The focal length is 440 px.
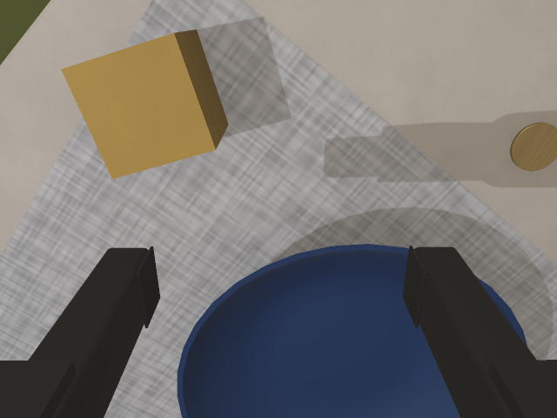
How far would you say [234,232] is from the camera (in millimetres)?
238

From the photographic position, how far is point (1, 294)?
0.840ft

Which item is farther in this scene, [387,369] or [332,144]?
[387,369]

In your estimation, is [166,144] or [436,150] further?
[436,150]

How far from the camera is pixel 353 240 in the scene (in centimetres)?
24.0

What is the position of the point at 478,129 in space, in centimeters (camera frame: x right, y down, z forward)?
(9.8, -3.9, 21.5)

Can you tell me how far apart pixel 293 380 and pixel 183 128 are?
0.590 feet

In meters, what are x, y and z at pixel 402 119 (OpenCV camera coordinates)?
(0.060, -0.043, 0.213)

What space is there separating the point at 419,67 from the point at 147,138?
0.414 feet

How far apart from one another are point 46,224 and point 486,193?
0.769ft

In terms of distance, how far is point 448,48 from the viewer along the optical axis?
200 millimetres

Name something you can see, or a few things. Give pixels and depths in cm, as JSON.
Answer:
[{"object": "cube", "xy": [150, 103], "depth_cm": 16.7}, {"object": "coin", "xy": [534, 146], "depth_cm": 21.6}, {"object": "bowl", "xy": [317, 343], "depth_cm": 26.3}]

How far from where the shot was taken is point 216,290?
0.253m

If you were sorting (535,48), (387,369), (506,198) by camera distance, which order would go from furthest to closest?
1. (387,369)
2. (506,198)
3. (535,48)

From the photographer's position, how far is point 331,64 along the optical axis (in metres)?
0.203

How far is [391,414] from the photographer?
0.280 m

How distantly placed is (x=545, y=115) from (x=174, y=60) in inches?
6.87

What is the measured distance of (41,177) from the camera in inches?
8.94
